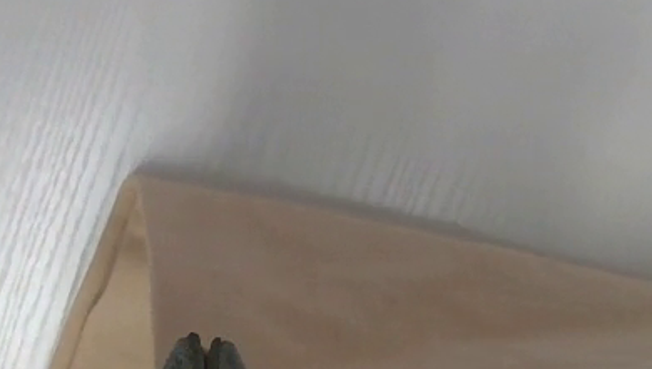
point column 611, row 161 camera range	272 mm
point column 146, row 141 z-depth	240 mm
3D dist point column 602, row 15 to point column 517, row 156	53 mm
range to point column 151, row 353	247 mm
depth of point column 517, row 156	265 mm
